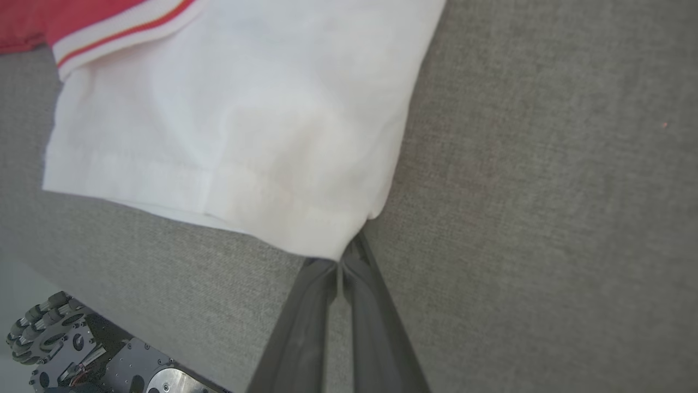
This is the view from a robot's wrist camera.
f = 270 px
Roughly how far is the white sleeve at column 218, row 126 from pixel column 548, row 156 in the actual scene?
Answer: Best guess: 4.0 inches.
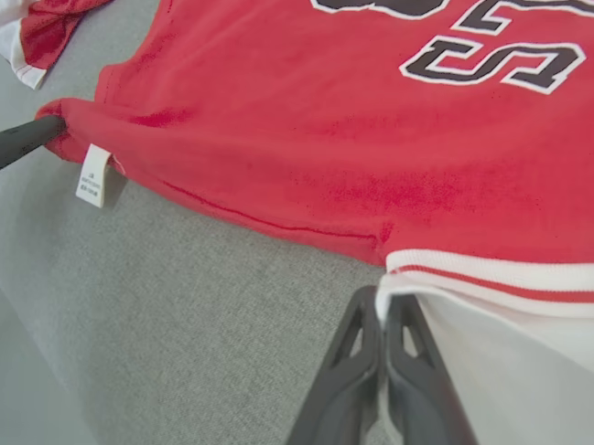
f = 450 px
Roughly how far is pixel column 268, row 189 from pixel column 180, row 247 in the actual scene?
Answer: Best guess: 2.3 inches.
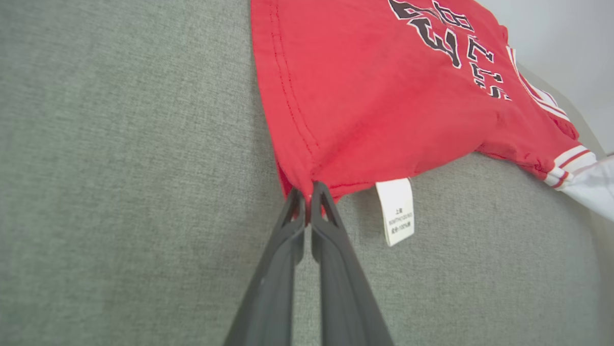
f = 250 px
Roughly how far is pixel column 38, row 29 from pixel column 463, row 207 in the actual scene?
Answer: Best guess: 10.0 inches.
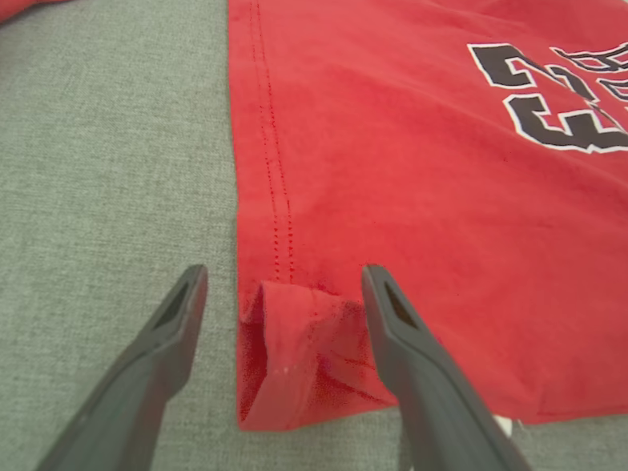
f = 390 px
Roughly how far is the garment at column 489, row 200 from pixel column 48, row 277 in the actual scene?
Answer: Best guess: 6.4 inches.
